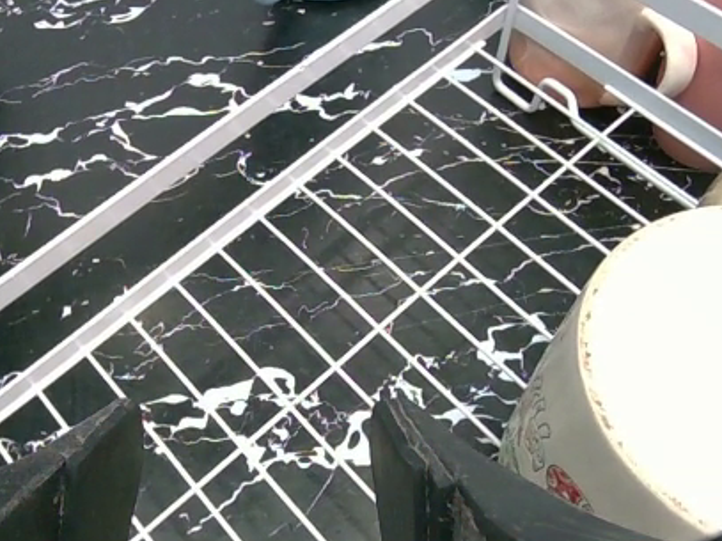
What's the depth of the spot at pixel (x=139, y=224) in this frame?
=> About 396 millimeters.
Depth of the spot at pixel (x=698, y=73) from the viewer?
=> About 359 millimeters.
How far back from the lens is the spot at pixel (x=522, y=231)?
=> About 391 millimeters.
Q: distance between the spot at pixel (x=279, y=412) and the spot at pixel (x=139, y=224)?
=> About 143 millimeters.
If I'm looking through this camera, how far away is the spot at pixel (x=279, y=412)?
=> About 337 millimeters.
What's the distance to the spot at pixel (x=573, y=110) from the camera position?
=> About 393 millimeters.
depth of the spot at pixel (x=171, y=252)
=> About 386 millimeters.
